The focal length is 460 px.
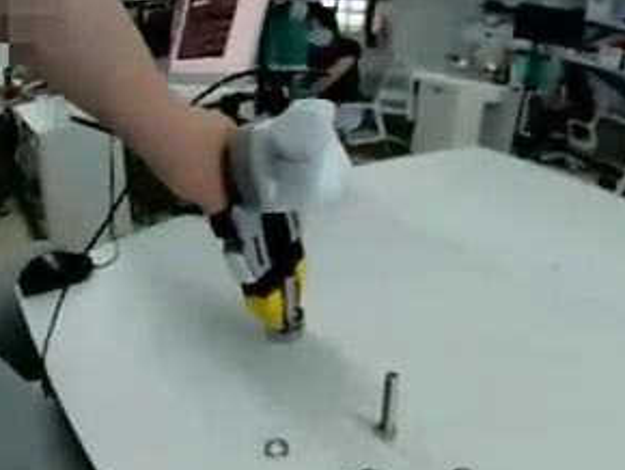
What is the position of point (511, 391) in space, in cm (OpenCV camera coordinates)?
(17.3, 13.4, 35.4)

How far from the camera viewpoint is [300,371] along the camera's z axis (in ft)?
1.264

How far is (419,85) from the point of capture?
3558 mm

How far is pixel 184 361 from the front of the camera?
1.317ft

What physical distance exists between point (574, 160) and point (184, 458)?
4.729 m

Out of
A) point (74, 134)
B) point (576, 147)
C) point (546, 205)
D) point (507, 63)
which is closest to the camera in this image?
point (546, 205)

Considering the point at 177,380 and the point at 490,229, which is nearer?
the point at 177,380

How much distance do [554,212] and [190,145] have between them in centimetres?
72.3

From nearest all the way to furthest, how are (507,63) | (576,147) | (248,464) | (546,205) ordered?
(248,464)
(546,205)
(576,147)
(507,63)

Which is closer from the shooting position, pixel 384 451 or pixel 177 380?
pixel 384 451

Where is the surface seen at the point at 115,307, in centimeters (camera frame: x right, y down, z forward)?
(-23.1, 7.1, 49.0)

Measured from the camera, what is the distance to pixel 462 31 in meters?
5.065

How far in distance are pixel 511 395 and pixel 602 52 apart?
524.7cm

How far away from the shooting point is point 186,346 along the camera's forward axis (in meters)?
0.423

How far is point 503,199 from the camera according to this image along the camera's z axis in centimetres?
83.1

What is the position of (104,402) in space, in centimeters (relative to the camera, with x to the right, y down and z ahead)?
(-18.8, 13.2, 35.1)

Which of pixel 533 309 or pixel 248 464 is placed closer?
pixel 248 464

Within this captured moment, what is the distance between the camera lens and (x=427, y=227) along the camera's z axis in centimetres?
68.0

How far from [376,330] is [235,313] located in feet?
0.485

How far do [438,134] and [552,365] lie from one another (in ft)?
10.900

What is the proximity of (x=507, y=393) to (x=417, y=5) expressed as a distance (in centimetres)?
623.3

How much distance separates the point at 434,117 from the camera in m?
3.485

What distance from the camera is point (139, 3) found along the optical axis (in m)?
5.143
